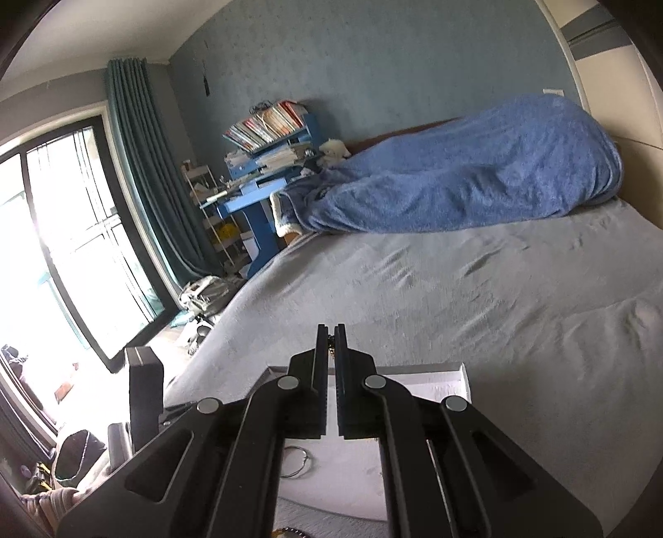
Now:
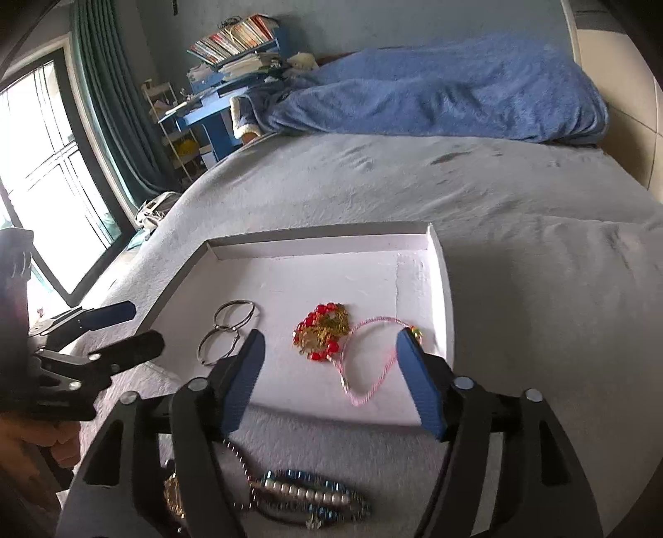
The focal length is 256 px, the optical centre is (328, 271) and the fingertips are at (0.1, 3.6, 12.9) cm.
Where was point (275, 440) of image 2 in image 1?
[338, 530]
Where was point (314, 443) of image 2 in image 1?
[367, 531]
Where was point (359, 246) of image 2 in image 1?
[403, 382]
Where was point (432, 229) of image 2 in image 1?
[464, 367]
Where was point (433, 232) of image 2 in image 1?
[464, 370]
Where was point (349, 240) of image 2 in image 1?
[395, 377]
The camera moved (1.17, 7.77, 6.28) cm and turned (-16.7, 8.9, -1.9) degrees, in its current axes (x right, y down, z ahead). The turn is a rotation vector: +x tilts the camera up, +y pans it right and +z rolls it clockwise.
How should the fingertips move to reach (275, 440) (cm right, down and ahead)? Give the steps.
Same point in image 1: (338, 530)
Lens distortion: too large to triangulate
Estimated depth ~ 15.2 cm
Right of the camera ~ -3.8 cm
Down from the camera ~ 12.2 cm
From the fingertips = (right, down, depth) - fingertips = (-3.8, 12.2, 15.2) - (0.1, 3.6, 12.9) = (-3.9, 8.6, 2.3) cm
Between the fingers? no
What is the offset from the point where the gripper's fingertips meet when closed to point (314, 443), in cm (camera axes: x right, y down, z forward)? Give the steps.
Same point in image 1: (367, 531)
Lens distortion: too large to triangulate
Estimated depth ~ 14.6 cm
Right of the camera ~ -0.9 cm
Down from the camera ~ 11.7 cm
From the fingertips = (right, down, depth) - fingertips = (-0.9, 11.7, 14.6) - (0.1, 3.6, 12.9) = (-1.0, 8.1, 1.7) cm
Between the fingers? no
